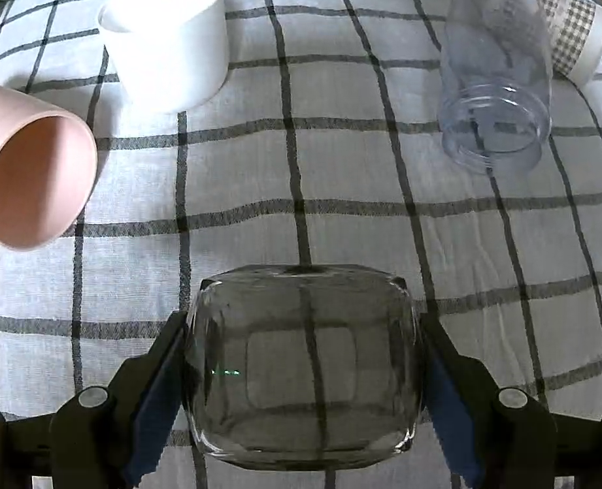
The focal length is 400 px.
Prompt: Seen from the camera, which is farther off, the white cup at (170, 36) or the checked cloth at (307, 179)? Return JSON.
Response: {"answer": "checked cloth"}

Prompt: Say the depth of the checked paper cup at (568, 29). Report lengths in mm. Return JSON.
Response: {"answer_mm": 199}

Prompt: What depth does the camera see the pink cup at (21, 166) at? Report lengths in mm. Return JSON.
Response: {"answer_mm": 180}

Prompt: Answer this for the image: pixel (110, 175) closer to the camera than pixel (255, 302)? Return JSON.
Response: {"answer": false}

